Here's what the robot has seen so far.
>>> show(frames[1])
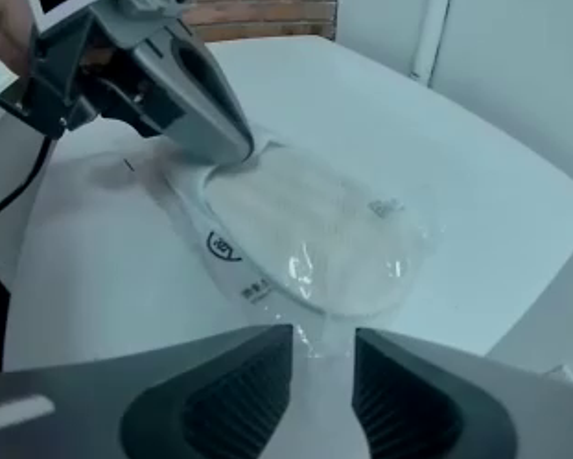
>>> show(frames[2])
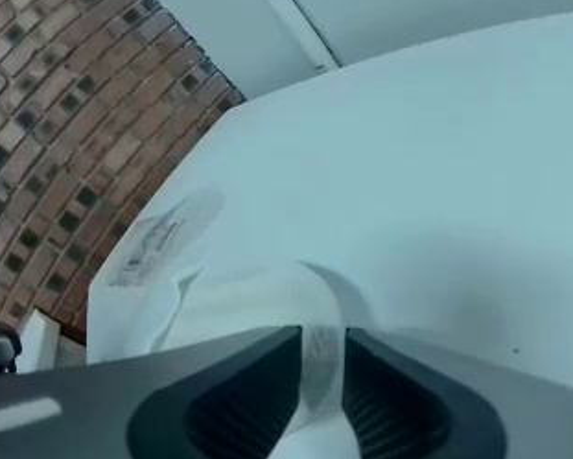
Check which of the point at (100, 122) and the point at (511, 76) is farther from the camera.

the point at (100, 122)

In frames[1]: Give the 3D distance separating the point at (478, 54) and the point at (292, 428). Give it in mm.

599 mm

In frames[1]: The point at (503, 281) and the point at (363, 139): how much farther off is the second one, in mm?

132 mm

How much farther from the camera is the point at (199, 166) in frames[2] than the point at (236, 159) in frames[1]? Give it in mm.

375 mm

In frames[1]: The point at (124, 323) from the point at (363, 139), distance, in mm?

294 mm

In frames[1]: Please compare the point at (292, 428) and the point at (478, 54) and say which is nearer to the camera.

the point at (292, 428)

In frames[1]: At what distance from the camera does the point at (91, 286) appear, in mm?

186 mm

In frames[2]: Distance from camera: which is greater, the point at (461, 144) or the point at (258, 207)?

the point at (258, 207)

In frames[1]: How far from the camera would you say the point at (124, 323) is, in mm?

169 mm

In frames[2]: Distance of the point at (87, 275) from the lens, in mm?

704 mm

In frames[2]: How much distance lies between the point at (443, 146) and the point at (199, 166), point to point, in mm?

502 mm

